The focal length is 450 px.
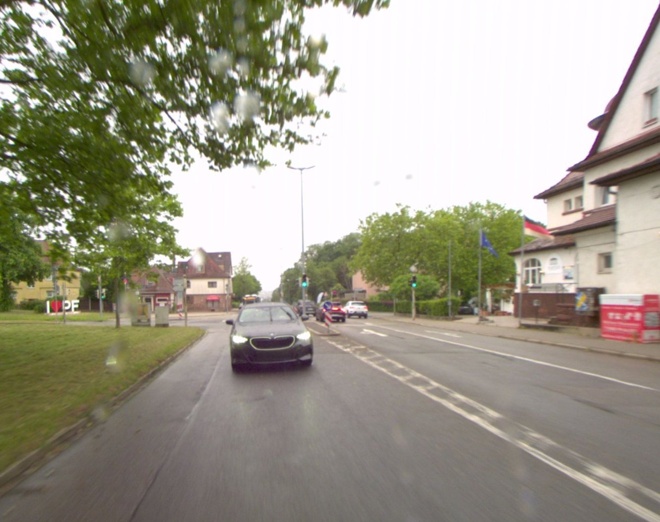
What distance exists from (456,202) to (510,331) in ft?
112

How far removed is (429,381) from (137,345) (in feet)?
34.2

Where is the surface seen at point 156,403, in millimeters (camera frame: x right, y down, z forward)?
(-3025, 2434, 7194)

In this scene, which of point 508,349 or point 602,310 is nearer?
point 508,349

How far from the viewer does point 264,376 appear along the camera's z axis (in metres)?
9.64

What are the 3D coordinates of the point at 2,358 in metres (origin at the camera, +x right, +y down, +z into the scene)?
(-8.02, 2.36, 9.73)

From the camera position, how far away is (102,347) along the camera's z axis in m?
13.5

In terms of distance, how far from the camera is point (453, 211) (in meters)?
49.9

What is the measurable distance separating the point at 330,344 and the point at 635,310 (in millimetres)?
9172

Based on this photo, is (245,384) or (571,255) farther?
(571,255)

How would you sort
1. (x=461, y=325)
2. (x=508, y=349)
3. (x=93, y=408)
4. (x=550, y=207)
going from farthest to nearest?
(x=550, y=207) → (x=461, y=325) → (x=508, y=349) → (x=93, y=408)

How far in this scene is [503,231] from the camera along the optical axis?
4821cm

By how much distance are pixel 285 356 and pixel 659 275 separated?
11795 millimetres

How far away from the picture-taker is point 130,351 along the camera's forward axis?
12964mm

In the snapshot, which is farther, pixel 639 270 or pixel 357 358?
pixel 639 270

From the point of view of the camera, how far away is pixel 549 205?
111 feet

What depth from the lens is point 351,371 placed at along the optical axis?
1002 centimetres

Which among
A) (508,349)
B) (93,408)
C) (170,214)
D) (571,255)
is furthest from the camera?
(571,255)

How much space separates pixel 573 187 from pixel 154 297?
55801mm

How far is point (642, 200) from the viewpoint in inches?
628

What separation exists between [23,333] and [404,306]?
32.1 meters

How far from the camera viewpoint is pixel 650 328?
1472 centimetres

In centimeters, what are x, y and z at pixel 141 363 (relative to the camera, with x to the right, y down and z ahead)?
(-480, 256, 1054)
